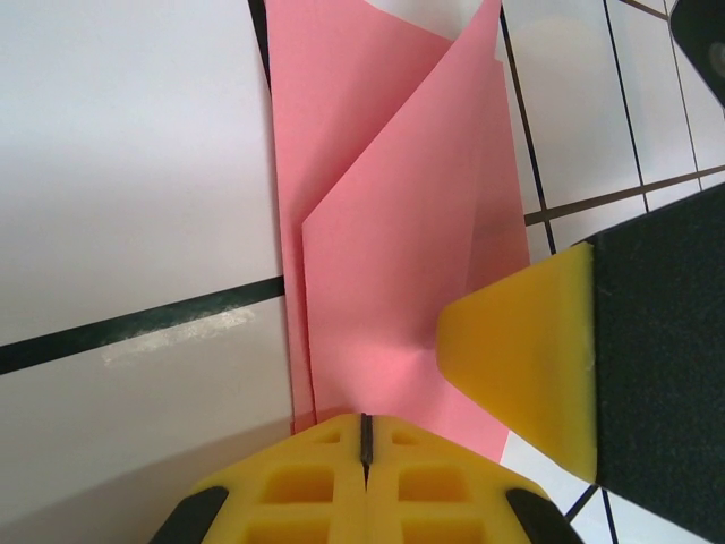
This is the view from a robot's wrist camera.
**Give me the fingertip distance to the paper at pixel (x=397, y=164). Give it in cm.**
6.5

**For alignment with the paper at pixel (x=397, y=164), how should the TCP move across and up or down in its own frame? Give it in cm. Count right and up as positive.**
[0.8, 4.7]

